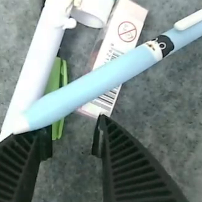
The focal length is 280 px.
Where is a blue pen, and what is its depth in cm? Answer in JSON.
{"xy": [131, 64], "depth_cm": 11.9}
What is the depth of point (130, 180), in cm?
8.5
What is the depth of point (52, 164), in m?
0.132
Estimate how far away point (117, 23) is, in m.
0.128
